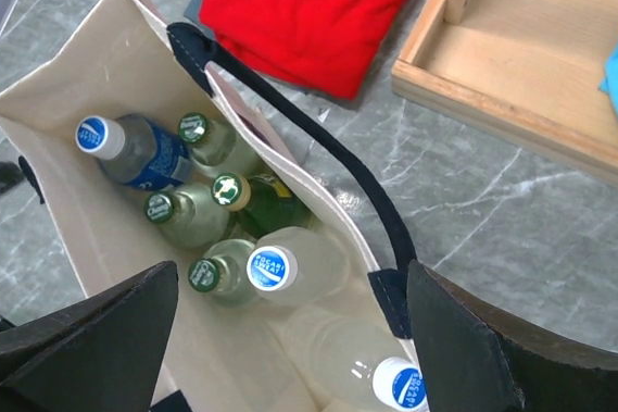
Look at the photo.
If I add a logo on one half, which half makes it overlap the shallow wooden tray @ (515, 70), left or right? -> right
Which edge should a side-to-side scan start from, left or right, if the dark green bottle @ (264, 202) is meant to come ahead of the blue-labelled bottle @ (138, 153)? -> right
In a mirror-image copy of this picture, where would the dark green bottle @ (264, 202) be relative to the blue-labelled bottle @ (138, 153): right or left? -> left
